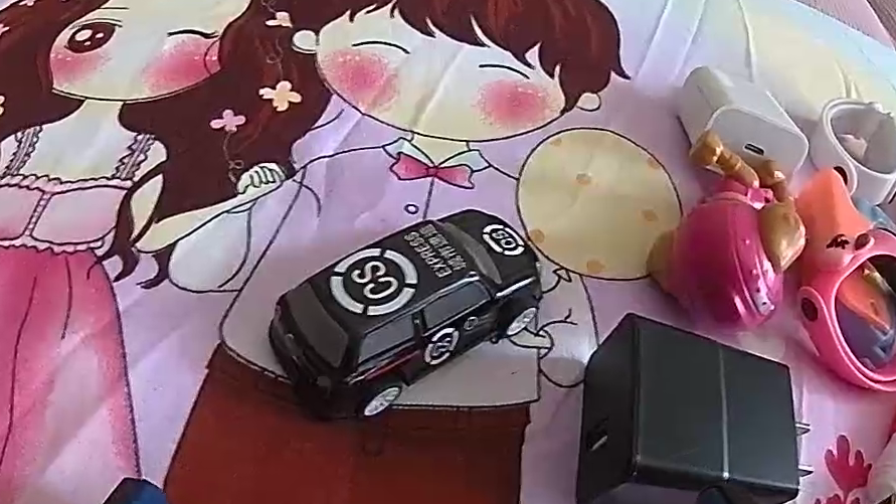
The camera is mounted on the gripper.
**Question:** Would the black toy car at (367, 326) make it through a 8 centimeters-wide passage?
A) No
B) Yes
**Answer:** B)

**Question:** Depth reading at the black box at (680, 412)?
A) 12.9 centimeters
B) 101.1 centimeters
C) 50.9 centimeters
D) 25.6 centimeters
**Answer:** A)

